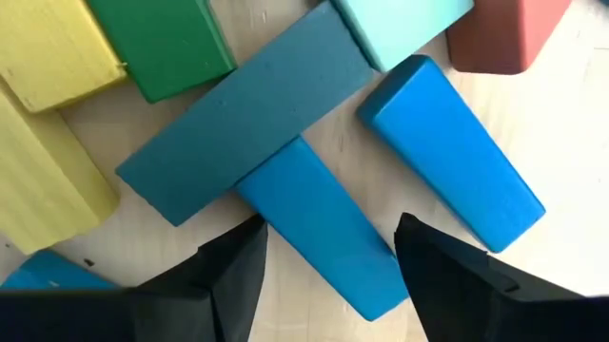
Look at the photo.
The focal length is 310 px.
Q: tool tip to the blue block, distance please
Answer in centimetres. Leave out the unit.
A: 1.3
